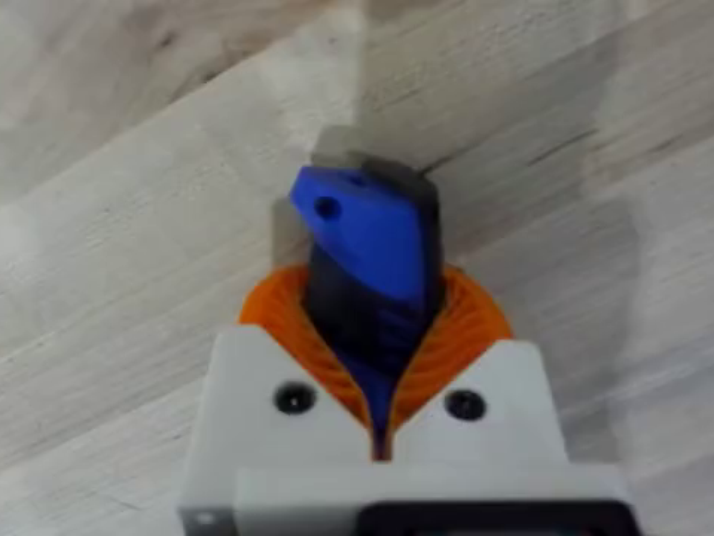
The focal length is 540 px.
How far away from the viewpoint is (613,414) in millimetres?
235

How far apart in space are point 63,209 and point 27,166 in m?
0.018

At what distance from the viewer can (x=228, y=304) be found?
0.208 m

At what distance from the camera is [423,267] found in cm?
16.6

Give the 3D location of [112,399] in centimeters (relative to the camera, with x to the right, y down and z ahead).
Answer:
(-10.3, 5.5, 23.1)

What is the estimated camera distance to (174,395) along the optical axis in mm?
229

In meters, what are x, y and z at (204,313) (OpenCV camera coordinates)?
(-0.058, 0.017, 0.210)

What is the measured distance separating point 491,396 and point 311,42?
0.115 m

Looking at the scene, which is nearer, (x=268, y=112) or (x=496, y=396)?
(x=496, y=396)

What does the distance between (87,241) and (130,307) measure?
0.096ft

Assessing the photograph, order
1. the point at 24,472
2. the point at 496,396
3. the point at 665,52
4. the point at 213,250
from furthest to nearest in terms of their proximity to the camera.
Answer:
the point at 24,472
the point at 213,250
the point at 665,52
the point at 496,396

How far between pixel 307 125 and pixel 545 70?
0.251 feet

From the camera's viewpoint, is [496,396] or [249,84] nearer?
[496,396]

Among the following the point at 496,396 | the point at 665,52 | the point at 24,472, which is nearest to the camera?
the point at 496,396

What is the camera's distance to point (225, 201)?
189 millimetres

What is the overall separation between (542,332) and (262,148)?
12.7 cm

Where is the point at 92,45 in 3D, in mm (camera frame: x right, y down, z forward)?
(-80, -68, 166)

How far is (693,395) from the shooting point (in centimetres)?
23.0

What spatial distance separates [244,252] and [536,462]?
12.2 cm

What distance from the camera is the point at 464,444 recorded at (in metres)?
0.121

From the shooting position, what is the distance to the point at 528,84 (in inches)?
6.64

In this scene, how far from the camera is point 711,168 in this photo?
181 millimetres
